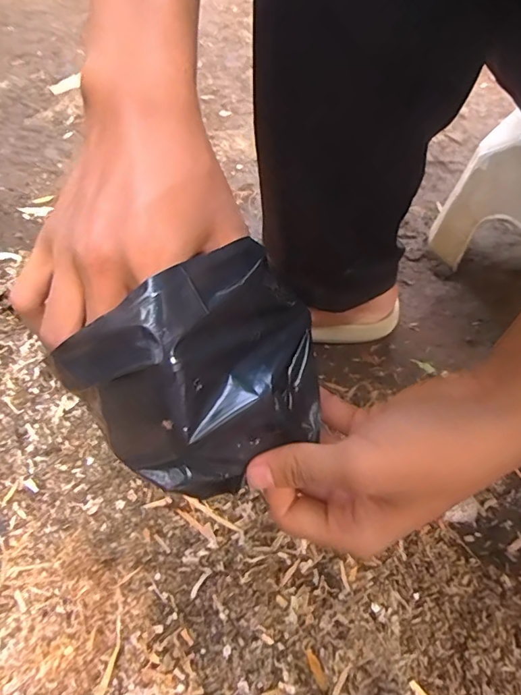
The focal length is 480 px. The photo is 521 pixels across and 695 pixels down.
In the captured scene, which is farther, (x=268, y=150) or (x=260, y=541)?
(x=260, y=541)

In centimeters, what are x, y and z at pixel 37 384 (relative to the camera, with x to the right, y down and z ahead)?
(-21.9, 3.7, 47.3)

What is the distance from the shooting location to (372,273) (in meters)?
0.422

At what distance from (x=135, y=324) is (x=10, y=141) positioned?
2.179 ft

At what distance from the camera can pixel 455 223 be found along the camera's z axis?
0.534 metres

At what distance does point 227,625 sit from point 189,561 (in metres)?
0.058

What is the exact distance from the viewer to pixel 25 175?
2.178ft

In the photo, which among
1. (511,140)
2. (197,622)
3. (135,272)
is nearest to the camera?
(135,272)

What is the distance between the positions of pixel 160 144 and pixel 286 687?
32.5 cm

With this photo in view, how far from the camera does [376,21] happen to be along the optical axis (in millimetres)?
256

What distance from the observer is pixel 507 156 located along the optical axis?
0.453 meters

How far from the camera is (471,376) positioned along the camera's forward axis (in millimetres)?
235

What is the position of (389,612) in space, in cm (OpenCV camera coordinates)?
(9.2, 18.9, 34.3)

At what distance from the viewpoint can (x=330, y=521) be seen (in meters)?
0.236

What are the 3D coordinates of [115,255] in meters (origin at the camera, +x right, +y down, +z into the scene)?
(-0.062, -0.039, 0.205)

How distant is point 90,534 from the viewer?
393 millimetres

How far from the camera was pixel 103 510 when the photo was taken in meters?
0.396

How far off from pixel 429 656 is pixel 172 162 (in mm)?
376

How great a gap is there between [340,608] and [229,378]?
0.669ft

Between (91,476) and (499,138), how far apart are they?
494 millimetres

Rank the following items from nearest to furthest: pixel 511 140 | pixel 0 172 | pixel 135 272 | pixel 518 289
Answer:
pixel 135 272
pixel 511 140
pixel 518 289
pixel 0 172

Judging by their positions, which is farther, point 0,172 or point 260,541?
point 0,172
